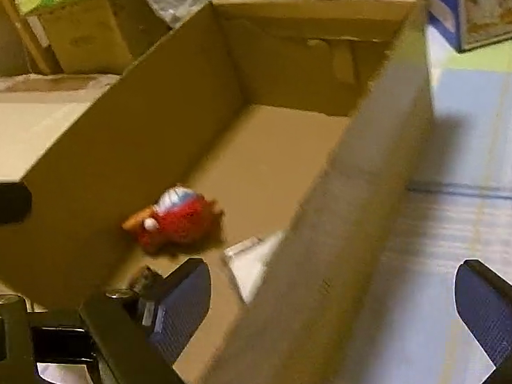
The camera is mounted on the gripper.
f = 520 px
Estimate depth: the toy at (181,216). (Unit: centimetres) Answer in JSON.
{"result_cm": 39.5}
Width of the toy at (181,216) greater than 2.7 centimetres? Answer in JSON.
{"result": true}
